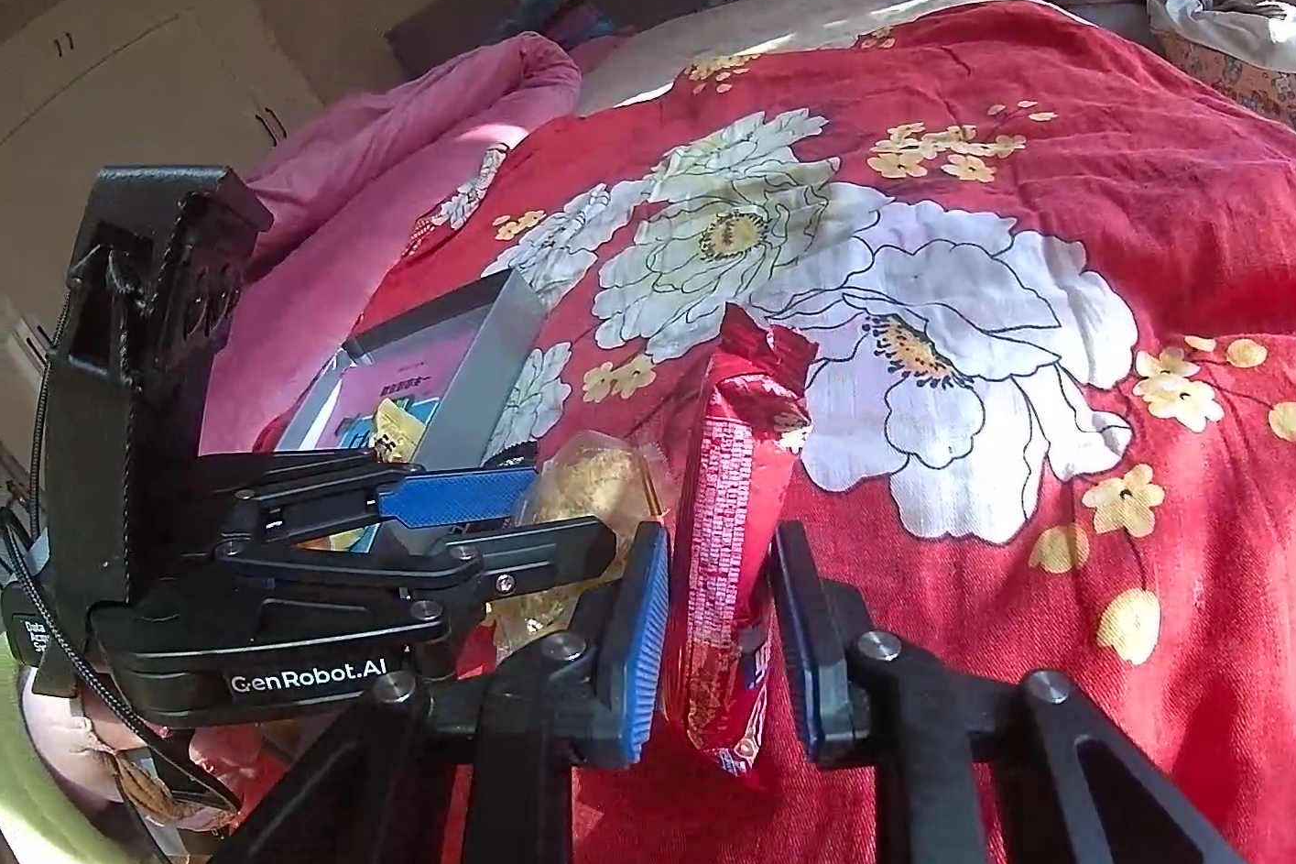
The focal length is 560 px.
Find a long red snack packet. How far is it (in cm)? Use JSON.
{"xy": [753, 419], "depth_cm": 10.2}
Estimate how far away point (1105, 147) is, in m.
0.21
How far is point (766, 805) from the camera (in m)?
0.11
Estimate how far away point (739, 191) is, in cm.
32.2
